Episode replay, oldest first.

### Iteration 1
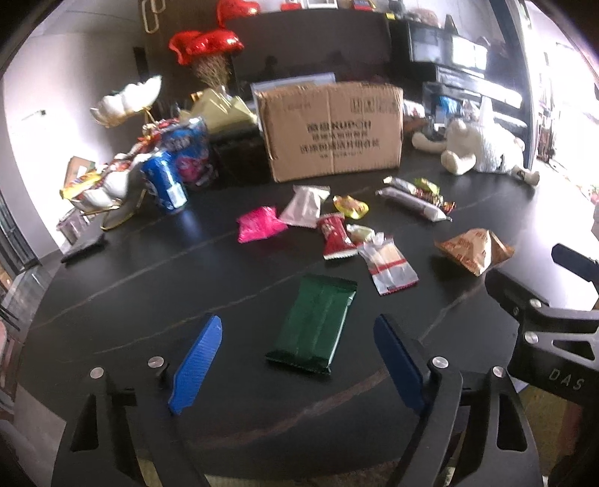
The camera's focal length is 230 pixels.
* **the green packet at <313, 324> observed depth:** 178 mm

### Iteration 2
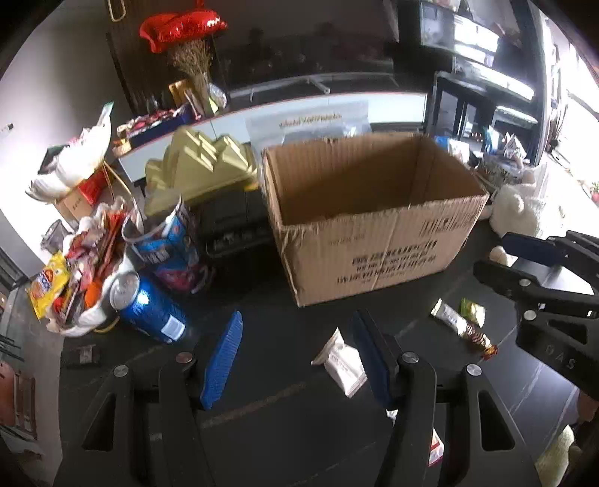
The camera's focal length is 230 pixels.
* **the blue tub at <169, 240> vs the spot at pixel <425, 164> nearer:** The blue tub at <169, 240>
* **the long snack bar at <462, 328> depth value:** 236 mm
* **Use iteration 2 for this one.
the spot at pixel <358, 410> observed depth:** 212 mm

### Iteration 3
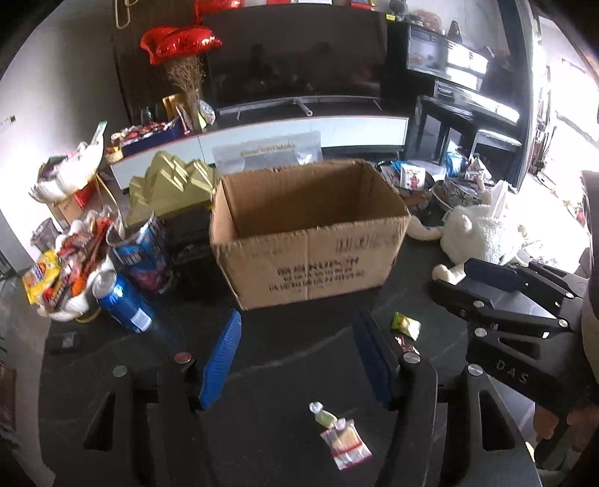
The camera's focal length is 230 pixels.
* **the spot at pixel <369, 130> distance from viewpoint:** 1243 mm
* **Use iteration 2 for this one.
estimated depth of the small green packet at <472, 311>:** 242 mm
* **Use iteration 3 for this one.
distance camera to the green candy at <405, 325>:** 301 mm
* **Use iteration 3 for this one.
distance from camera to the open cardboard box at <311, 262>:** 278 mm
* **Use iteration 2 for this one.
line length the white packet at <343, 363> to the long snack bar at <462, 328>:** 172 mm
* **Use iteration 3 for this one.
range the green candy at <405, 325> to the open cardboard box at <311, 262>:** 173 mm
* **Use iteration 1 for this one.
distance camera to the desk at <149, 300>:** 229 mm
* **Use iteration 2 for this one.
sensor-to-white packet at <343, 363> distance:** 228 mm
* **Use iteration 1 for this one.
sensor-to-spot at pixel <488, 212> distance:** 260 mm
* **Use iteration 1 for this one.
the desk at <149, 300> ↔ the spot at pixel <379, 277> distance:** 255 mm
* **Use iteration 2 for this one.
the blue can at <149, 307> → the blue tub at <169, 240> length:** 85 mm
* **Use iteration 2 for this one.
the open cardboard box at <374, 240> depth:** 204 mm
